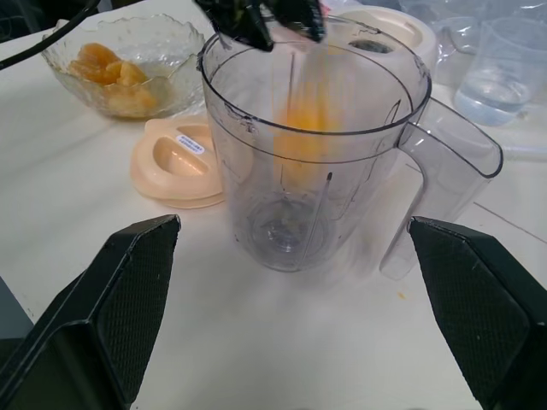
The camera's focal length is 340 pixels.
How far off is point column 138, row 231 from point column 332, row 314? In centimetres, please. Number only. 22.5
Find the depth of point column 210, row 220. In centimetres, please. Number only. 32.3
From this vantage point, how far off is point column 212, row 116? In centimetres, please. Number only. 18.2
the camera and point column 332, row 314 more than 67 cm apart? No
